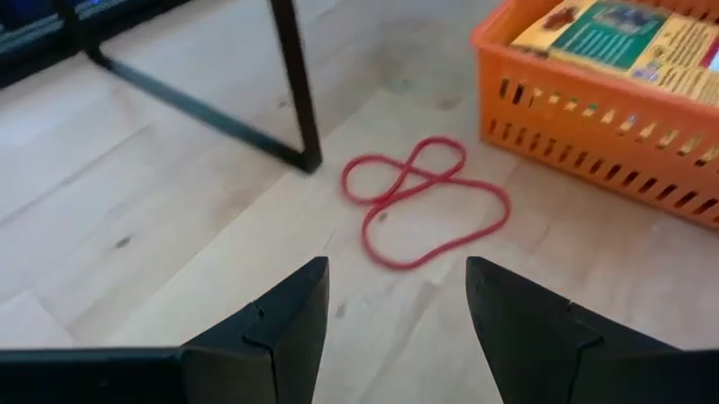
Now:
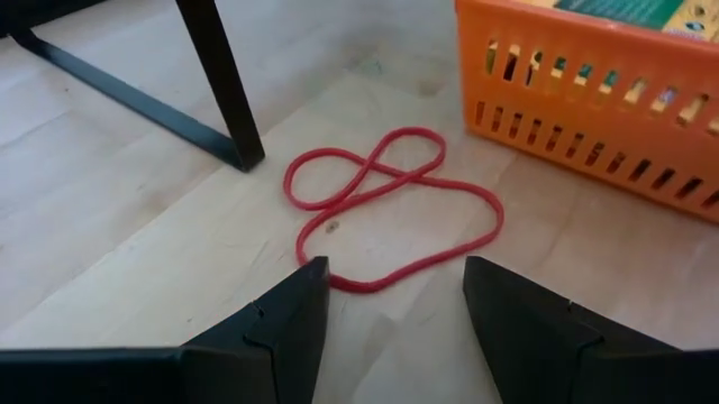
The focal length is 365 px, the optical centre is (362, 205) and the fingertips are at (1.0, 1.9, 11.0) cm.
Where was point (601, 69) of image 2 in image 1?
[584, 101]
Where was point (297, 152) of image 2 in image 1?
[348, 157]
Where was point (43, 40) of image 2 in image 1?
[111, 59]
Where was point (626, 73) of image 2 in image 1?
[602, 105]
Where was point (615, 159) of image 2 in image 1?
[595, 164]
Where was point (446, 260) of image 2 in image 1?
[468, 242]
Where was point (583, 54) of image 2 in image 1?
[571, 91]
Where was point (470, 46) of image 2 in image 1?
[487, 79]
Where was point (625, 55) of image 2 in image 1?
[601, 94]
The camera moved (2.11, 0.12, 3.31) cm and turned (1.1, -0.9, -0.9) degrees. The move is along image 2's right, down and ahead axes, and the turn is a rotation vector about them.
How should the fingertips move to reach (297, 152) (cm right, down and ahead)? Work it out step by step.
In image 1: (348, 157)
Lens distortion: small
With the camera's turn undone = (348, 157) rotated by (-1.1, 0.9, 0.9) degrees = (354, 164)
Shift in x = 354 - 297 = 57 px
Pixels from centre = 354 - 362 = -8 px
Depth = (focal length * move right - pixels from centre * move ahead) / shift = (365 * 2.11 - (-8) * 3.31) / 57 = (770.15 - (-26.48)) / 57 = 796.63 / 57 = 14.0 cm
Right of the camera = (x - centre x) * depth / focal length = (297 - 362) * 14.0 / 365 = -2.5 cm
Down from the camera = (y - centre y) * depth / focal length = (152 - 205) * 14.0 / 365 = -2.0 cm
Offset = (right, down, depth) - fingertips = (-2.5, -2.0, 14.0) - (1.0, 1.9, 11.0) = (-3.5, -3.9, 3.0) cm
Between the fingers? no
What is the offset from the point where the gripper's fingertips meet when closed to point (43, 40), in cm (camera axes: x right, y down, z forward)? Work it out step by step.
In image 1: (111, 59)
Lens distortion: small
With the camera's turn undone = (111, 59) rotated by (-1.1, 0.9, 0.9) degrees = (123, 65)
Shift in x = 123 - 43 = 80 px
Pixels from centre = 123 - 362 = -239 px
Depth = (focal length * move right - pixels from centre * move ahead) / shift = (365 * 2.11 - (-239) * 3.31) / 80 = (770.15 - (-791.09)) / 80 = 1561.24 / 80 = 19.5 cm
Right of the camera ~ -17.2 cm
Down from the camera ~ -8.9 cm
Offset = (right, down, depth) - fingertips = (-17.2, -8.9, 19.5) - (1.0, 1.9, 11.0) = (-18.2, -10.8, 8.5) cm
Between the fingers? no
